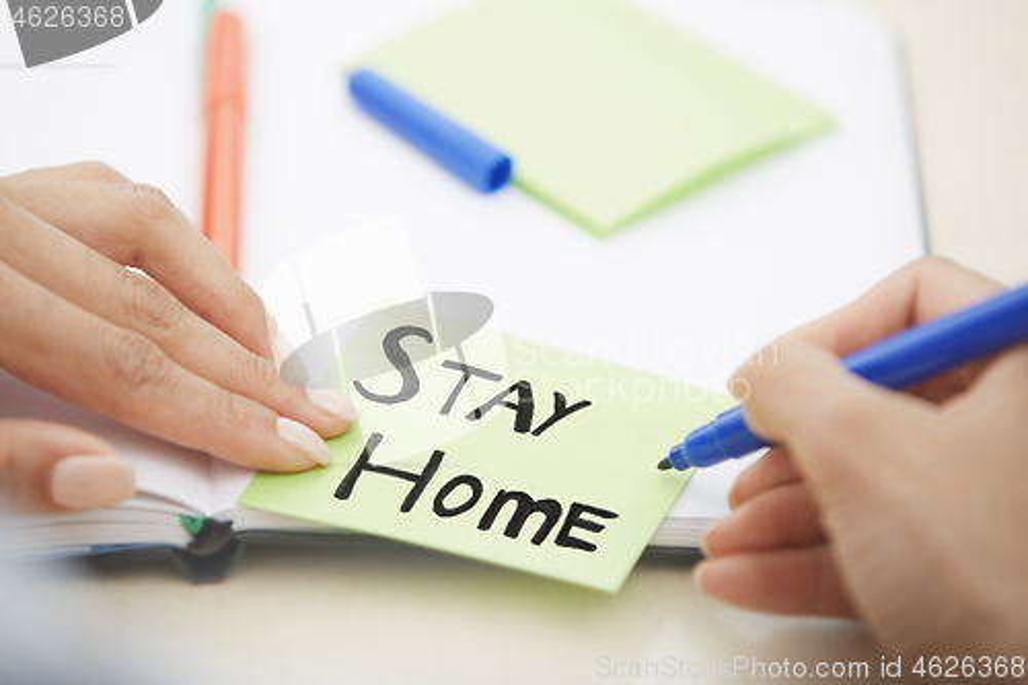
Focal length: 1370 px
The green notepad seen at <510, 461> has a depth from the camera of 26.1 cm.
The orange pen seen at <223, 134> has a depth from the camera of 33.6 cm.
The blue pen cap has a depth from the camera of 34.1 cm.
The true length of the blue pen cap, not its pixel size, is 4.7 cm.
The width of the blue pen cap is 1.0 cm.
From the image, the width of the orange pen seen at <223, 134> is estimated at 0.9 cm.
